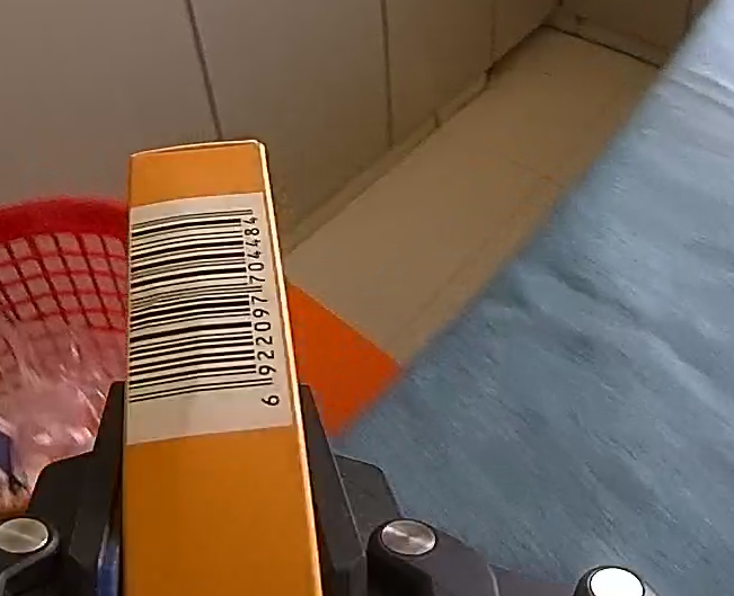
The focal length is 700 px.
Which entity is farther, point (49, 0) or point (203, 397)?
point (49, 0)

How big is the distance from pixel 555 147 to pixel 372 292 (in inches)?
21.71

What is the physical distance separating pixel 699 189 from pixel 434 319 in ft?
2.832

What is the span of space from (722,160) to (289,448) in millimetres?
295

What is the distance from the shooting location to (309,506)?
0.269ft

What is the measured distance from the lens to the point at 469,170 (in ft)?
4.513

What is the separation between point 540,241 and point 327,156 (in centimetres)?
96.1

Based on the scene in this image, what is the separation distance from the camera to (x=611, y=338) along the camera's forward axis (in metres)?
0.240

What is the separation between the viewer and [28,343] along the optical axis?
32.9 centimetres

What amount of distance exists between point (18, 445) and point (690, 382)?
1.002ft

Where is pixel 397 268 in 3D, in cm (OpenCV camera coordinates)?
(5.4, -5.0, 121.7)

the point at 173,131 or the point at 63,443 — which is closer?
the point at 63,443

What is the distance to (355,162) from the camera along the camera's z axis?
50.22 inches

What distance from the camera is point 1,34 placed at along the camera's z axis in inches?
23.91

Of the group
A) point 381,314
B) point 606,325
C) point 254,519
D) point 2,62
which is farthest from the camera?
point 381,314

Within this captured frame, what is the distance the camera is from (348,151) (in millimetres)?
1241

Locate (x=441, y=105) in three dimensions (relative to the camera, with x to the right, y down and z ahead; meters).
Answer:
(0.167, -0.400, 1.422)

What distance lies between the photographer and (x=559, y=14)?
5.529 ft

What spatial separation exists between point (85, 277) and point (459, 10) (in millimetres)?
1184

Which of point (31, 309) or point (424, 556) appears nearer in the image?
point (424, 556)

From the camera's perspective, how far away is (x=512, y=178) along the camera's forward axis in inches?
53.66

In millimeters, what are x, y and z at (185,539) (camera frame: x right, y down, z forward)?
(-20, 29, 77)

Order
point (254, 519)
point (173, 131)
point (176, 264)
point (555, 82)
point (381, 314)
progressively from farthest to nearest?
point (555, 82), point (381, 314), point (173, 131), point (176, 264), point (254, 519)
